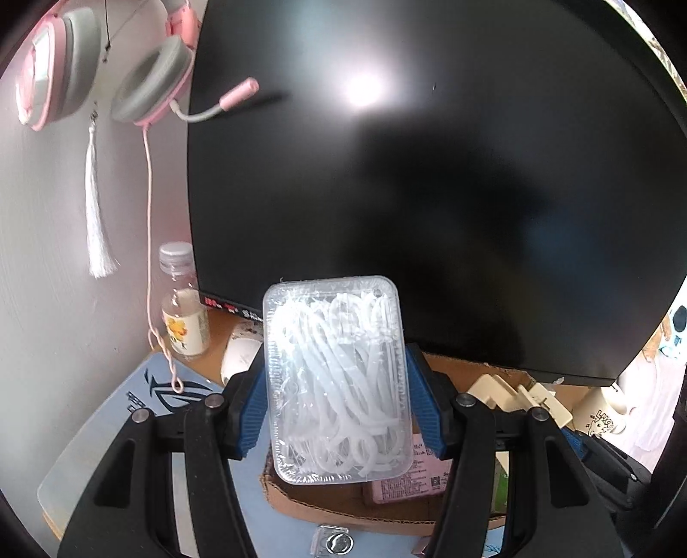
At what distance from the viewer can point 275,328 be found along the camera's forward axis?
4.06 inches

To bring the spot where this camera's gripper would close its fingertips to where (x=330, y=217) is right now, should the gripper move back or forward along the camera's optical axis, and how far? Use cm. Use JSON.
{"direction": "forward", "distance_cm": 5.4}

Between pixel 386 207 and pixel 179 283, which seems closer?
pixel 386 207

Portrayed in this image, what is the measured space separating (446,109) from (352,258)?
0.126 meters

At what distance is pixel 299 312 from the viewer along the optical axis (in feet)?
0.347

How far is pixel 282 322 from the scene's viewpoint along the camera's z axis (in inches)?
4.10

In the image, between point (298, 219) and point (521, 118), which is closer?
point (521, 118)

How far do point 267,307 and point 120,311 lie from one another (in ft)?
0.945

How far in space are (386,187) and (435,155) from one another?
0.129 ft

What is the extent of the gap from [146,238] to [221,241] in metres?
0.152

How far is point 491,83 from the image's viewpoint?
0.110 m

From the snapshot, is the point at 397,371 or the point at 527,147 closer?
the point at 397,371

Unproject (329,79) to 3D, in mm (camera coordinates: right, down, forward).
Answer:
(-6, -126, 130)

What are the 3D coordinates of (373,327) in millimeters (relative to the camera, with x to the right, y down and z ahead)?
(13, 18, 105)

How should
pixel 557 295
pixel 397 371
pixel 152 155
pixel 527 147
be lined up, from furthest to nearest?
1. pixel 152 155
2. pixel 557 295
3. pixel 527 147
4. pixel 397 371

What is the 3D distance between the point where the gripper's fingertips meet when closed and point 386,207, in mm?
100

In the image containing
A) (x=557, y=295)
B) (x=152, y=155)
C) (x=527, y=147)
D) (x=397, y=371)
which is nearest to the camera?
(x=397, y=371)

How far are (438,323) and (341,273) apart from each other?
0.096 meters

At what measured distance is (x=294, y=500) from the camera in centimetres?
10.9

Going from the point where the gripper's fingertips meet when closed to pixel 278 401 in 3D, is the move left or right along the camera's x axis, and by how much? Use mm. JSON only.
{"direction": "left", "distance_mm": 23}

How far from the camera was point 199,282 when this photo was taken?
246 mm

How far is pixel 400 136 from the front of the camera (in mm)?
145

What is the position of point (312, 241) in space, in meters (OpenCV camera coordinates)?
(-0.021, -0.030, 0.198)

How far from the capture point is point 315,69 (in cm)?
12.7

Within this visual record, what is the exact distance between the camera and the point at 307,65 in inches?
4.96

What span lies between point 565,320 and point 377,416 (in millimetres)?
232

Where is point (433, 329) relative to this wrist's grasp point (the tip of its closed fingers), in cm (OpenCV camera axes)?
(8.4, 0.8, 9.4)
